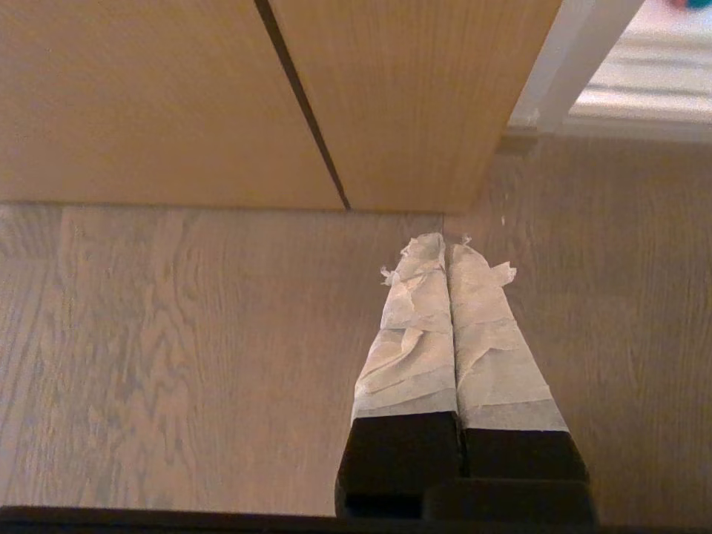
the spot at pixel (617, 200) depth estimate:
650 mm
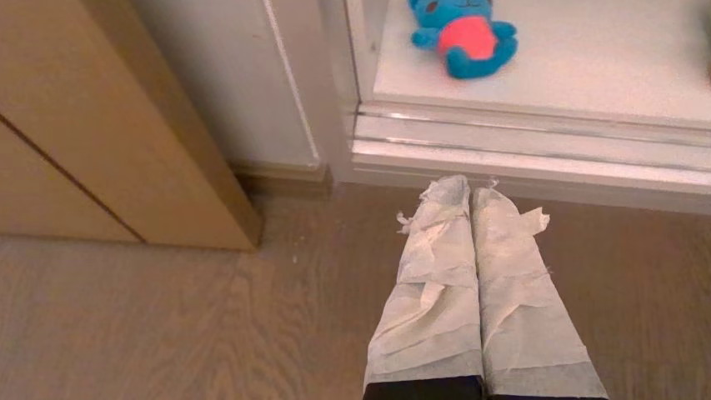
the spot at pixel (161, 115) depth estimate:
503 mm
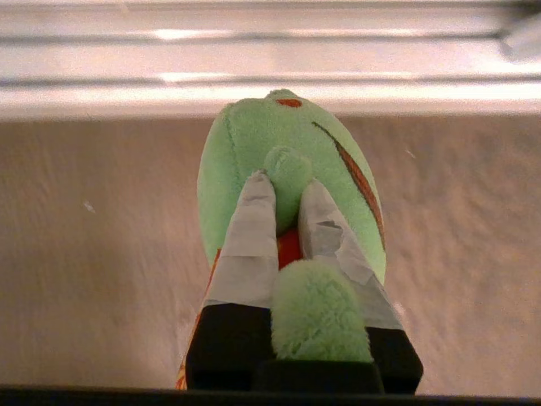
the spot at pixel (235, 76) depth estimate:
374 mm
